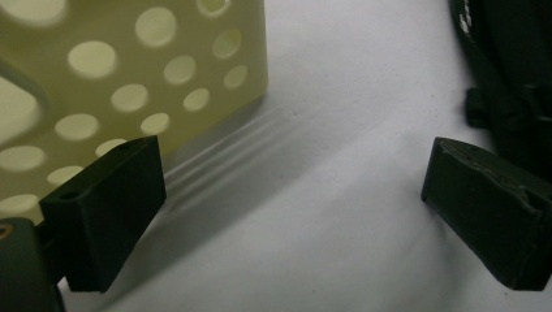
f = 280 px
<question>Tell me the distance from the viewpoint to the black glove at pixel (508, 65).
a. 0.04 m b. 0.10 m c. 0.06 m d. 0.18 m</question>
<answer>b</answer>
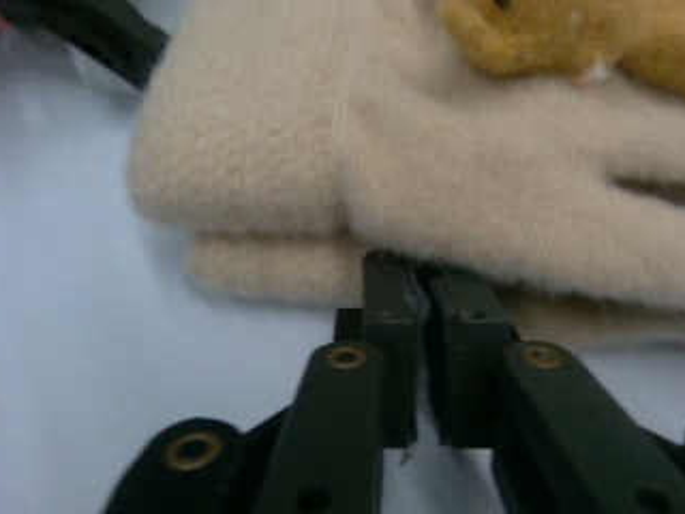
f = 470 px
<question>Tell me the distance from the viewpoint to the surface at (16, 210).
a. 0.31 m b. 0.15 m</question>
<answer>b</answer>
